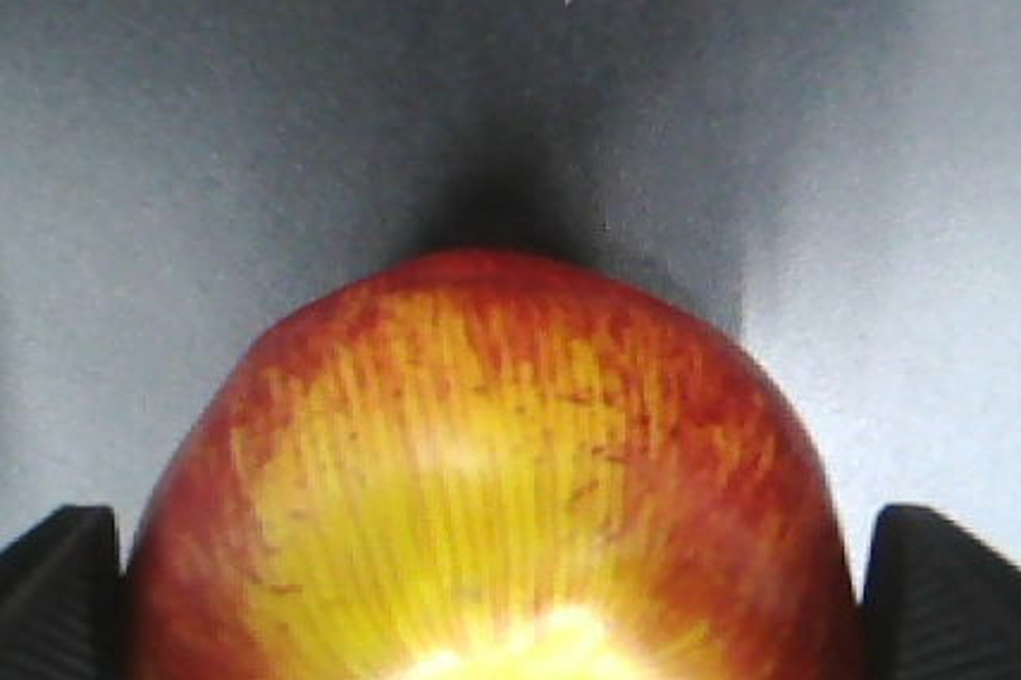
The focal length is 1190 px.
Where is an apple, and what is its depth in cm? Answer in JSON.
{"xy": [492, 609], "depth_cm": 9.7}
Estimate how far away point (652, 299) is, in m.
0.116
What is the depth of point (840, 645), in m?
0.109
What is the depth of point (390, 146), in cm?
16.9
